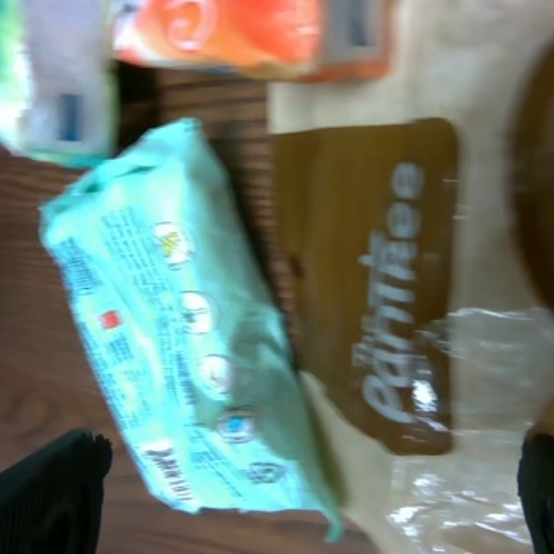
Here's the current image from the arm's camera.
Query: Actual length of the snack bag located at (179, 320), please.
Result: 0.113 metres
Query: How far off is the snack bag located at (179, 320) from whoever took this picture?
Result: 0.143 metres
